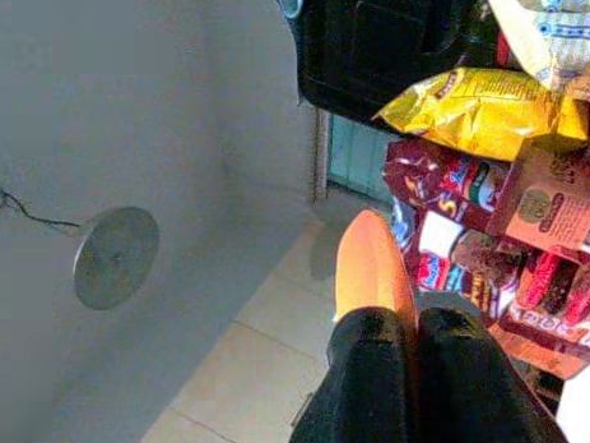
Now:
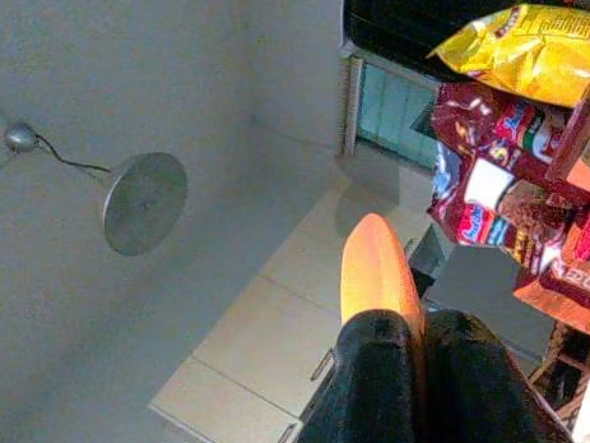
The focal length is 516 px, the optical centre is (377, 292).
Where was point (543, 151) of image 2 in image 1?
[488, 202]
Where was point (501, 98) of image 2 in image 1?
[446, 154]
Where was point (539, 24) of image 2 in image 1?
[475, 87]
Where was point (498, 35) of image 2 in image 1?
[438, 97]
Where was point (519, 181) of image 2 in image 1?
[469, 231]
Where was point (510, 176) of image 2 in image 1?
[459, 227]
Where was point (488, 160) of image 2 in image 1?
[437, 212]
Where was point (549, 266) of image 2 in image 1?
[507, 309]
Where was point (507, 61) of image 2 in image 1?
[447, 121]
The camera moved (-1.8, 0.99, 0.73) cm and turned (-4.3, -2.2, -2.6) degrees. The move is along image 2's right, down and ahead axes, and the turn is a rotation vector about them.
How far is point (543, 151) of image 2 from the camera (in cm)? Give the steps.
Match in image 1: (488, 202)
Lens distortion: small
With the camera's turn undone = (488, 202) rotated by (4.3, 2.2, 2.6) degrees = (516, 166)
Shift in x = 516 - 543 = -27 px
Pixels from centre = 516 - 377 = 139 px
Depth = (focal length * move right - pixels from centre * move ahead) / shift = (516 * (-1.8) - 139 * 0.73) / (-27) = (-928.8 - 101.47) / (-27) = -1030.27 / (-27) = 38.2 cm
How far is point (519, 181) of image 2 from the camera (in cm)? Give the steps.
Match in image 1: (469, 231)
Lens distortion: small
With the camera's turn undone = (469, 231) rotated by (4.3, 2.2, 2.6) degrees = (494, 195)
Shift in x = 494 - 519 = -25 px
Pixels from centre = 494 - 377 = 117 px
Depth = (focal length * move right - pixels from centre * move ahead) / shift = (516 * (-1.8) - 117 * 0.73) / (-25) = (-928.8 - 85.41) / (-25) = -1014.21 / (-25) = 40.6 cm
